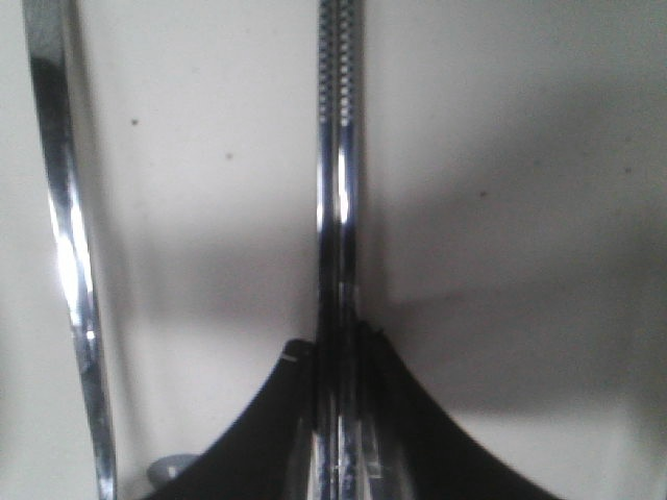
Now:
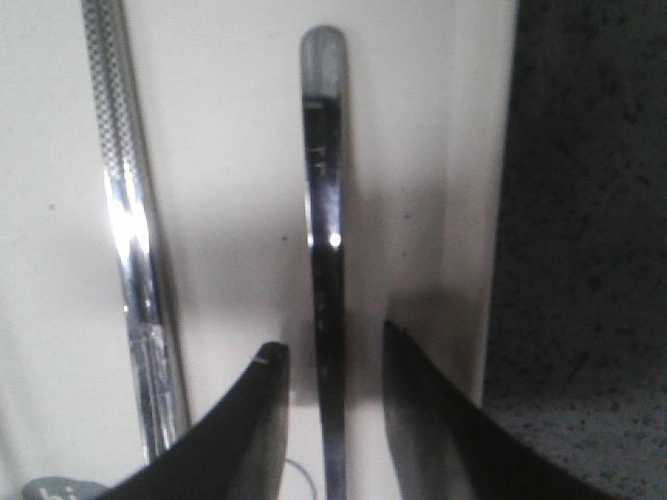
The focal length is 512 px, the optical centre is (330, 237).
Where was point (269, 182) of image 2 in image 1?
[475, 132]
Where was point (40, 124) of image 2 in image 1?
[229, 64]
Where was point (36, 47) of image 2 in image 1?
out of view
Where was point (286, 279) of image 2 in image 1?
[477, 240]
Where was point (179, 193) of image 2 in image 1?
[373, 143]
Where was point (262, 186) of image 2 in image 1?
[466, 136]
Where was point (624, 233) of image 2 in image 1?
out of view
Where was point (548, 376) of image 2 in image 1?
out of view
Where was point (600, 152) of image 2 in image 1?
out of view
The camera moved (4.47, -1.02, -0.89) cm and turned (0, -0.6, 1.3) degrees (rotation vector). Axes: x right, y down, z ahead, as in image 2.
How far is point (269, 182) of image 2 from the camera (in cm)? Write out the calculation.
Match in image 1: (475, 132)
Lens distortion: small
Without the rotation = (475, 132) rotated by (0, 0.6, -1.3) degrees = (478, 128)
Parallax in x = 478 - 269 = 209 px
Pixels from centre = 478 - 330 = 148 px
Depth = (focal length * move right - pixels from centre * move ahead) / parallax = (512 * 4.47 - 148 * (-0.89)) / 209 = (2288.64 - (-131.72)) / 209 = 2420.36 / 209 = 11.6 cm
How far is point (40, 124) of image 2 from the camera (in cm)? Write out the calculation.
Match in image 1: (229, 64)
Lens distortion: small
Without the rotation = (229, 64) rotated by (0, 0.6, -1.3) degrees = (231, 67)
Parallax in x = 231 - 40 = 191 px
Pixels from centre = 231 - 330 = -99 px
Depth = (focal length * move right - pixels from centre * move ahead) / parallax = (512 * 4.47 - (-99) * (-0.89)) / 191 = (2288.64 - 88.11) / 191 = 2200.53 / 191 = 11.5 cm
